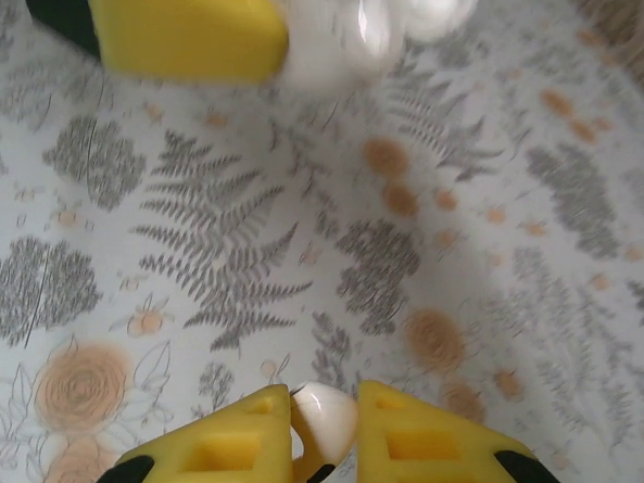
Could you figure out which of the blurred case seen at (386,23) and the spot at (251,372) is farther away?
The spot at (251,372) is more distant.
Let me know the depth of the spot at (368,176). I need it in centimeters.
About 32.0 cm from the camera.
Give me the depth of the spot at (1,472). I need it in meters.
Close to 0.176 m.
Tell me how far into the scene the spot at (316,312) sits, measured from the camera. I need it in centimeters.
The depth is 25.3 cm.
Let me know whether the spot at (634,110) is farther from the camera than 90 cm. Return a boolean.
False
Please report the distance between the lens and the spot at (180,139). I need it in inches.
Looks like 11.4 in.
